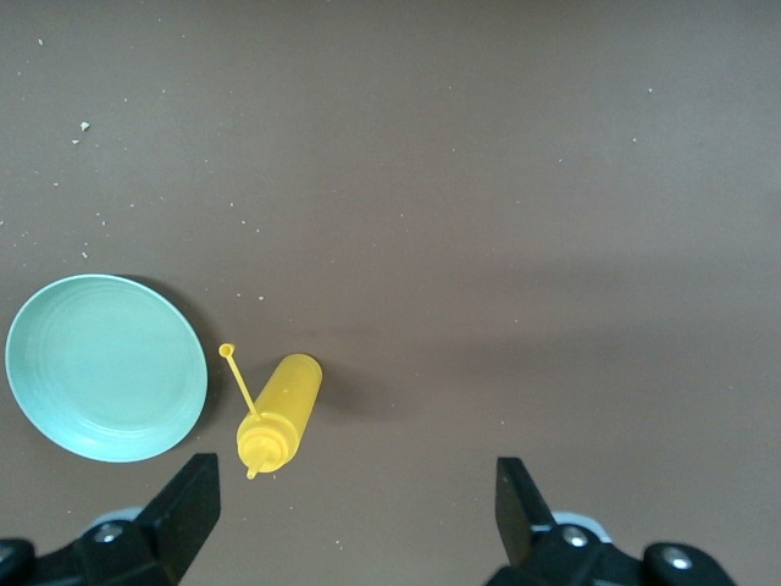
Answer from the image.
the yellow bottle along-axis offset from fingertips:
177 mm
sideways alignment to the yellow bottle:
Left by 78 mm
